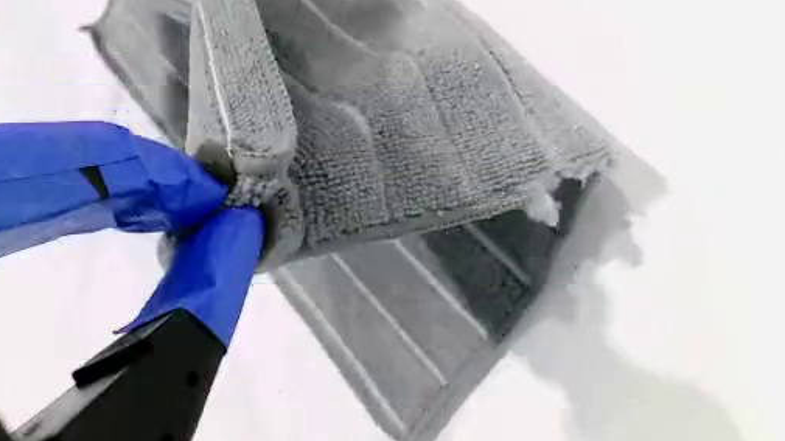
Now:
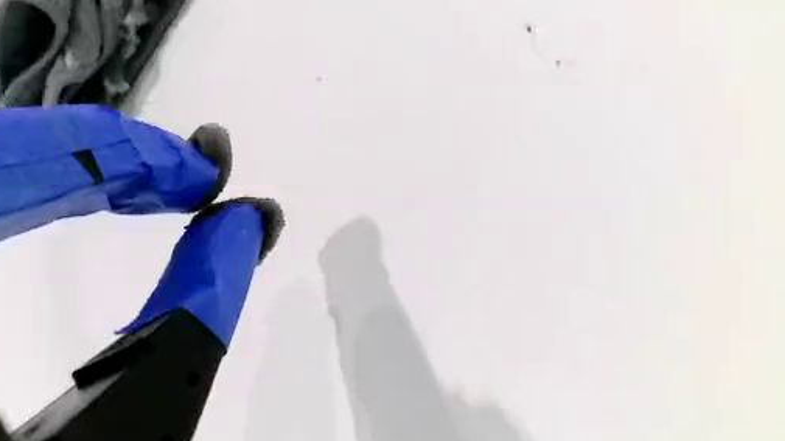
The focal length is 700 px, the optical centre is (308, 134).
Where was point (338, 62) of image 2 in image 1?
[633, 308]
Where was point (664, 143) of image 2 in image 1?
out of view
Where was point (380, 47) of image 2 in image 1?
[681, 304]
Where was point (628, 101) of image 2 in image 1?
out of view
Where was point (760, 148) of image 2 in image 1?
out of view
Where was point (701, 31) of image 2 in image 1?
out of view
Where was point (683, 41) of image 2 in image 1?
out of view
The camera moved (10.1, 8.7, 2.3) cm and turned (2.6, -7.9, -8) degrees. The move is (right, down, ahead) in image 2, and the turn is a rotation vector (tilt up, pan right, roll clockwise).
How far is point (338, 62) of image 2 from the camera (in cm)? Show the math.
Match in image 1: (633, 308)
Lens distortion: small
With the camera's turn undone = (633, 308) rotated by (-2.6, 7.9, 8) degrees = (731, 412)
Parallax in x = 731 - 338 = 393 px
Pixels from centre = 731 - 308 = 423 px
Depth = (focal length * move right - pixels from centre * move ahead) / parallax = (700 * 10.1 - 423 * 2.3) / 393 = (7070 - 972.9) / 393 = 6097.1 / 393 = 15.5 cm
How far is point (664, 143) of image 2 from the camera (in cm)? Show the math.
Match in image 1: out of view, so can't triangulate
Estimated depth: about 9.8 cm
